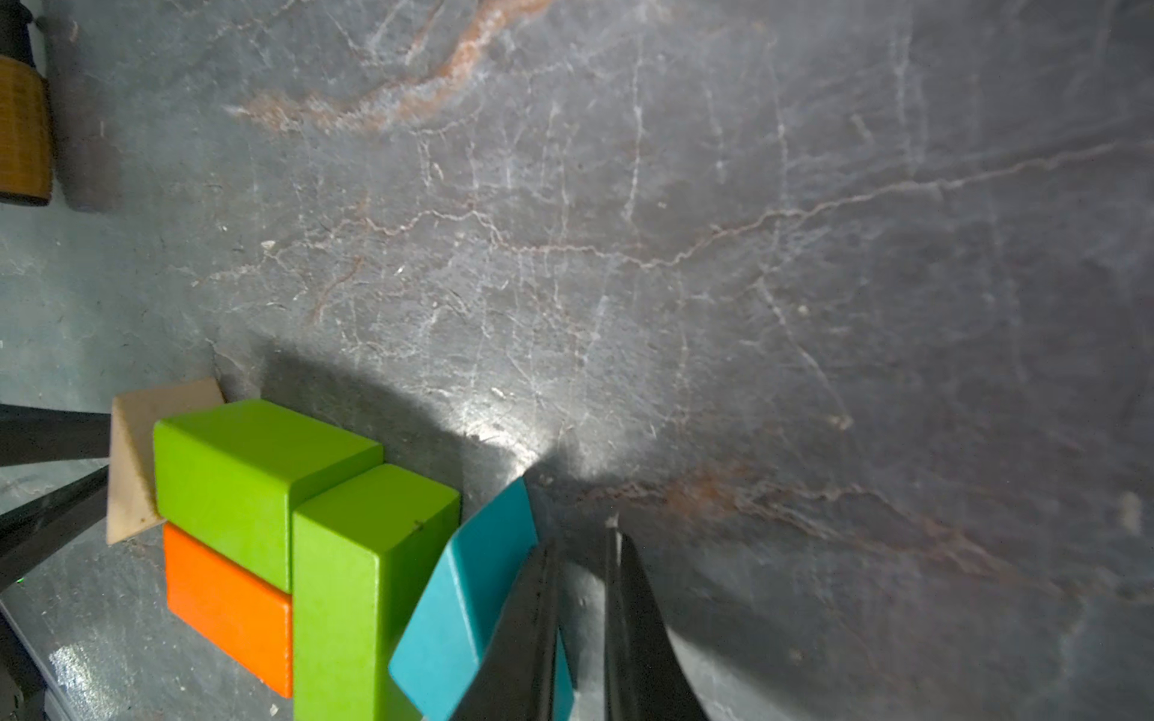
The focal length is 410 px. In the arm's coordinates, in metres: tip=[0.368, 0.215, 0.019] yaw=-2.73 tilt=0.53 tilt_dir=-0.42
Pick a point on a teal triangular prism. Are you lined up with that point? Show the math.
Teal triangular prism: at (461, 599)
Where the gripper would land: (603, 560)
Offset right in the image ≈ -0.021 m
Offset up in the image ≈ 0.005 m (measured in the arm's xy plane; from this camera angle, the point appears below the landing spot)
Image right, in the arm's axes = (cos(yaw), sin(yaw)) = (cos(-2.73), sin(-2.73)) = (-0.916, -0.400)
Image up, in the arm's axes = (-sin(yaw), cos(yaw)) = (0.400, -0.916)
Move = offset right × image right + offset up × image up = -0.021 × (-0.916, -0.400) + 0.005 × (0.400, -0.916) = (0.021, 0.004) m
Goal = tip + move = (0.368, 0.215) + (0.021, 0.004) = (0.389, 0.219) m
Distance to move = √(0.021² + 0.004²) = 0.021 m
Lined up (within 0.02 m)? 0.021 ≥ 0.02, so no
